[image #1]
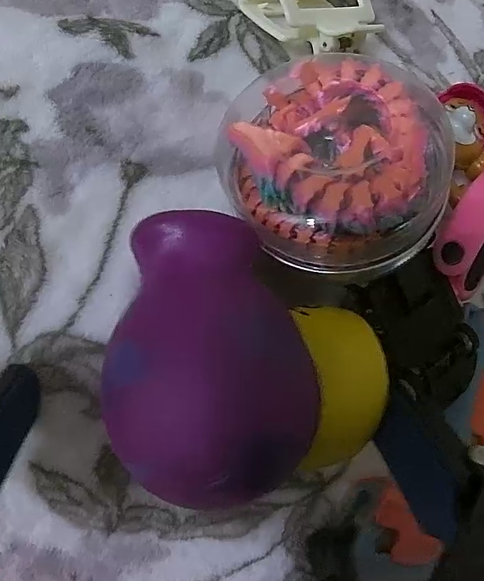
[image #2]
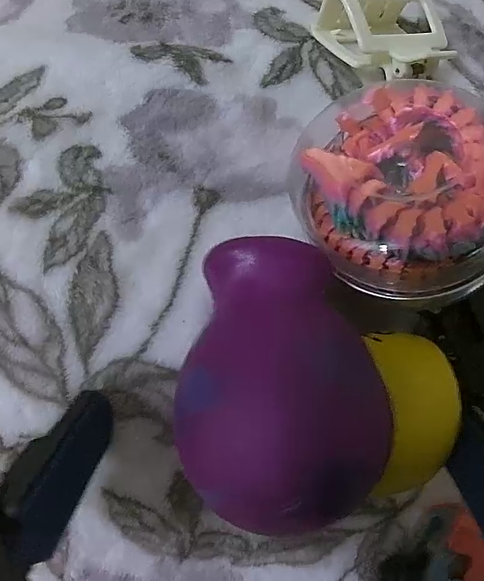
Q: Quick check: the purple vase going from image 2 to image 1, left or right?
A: Left
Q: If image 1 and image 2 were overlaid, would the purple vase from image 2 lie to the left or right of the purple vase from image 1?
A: Right
